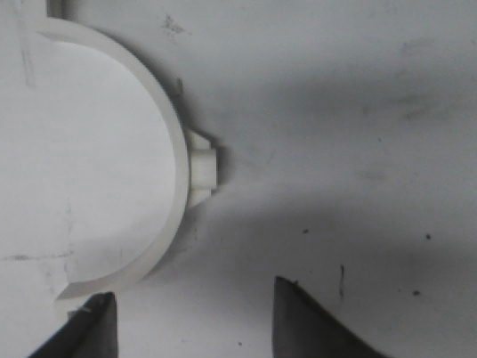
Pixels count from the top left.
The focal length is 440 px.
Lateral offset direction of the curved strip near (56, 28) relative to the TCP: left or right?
left

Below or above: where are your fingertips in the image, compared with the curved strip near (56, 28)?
below

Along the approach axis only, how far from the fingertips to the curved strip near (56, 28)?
approximately 105 millimeters

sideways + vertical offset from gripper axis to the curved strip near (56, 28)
61 millimeters left and 74 millimeters up

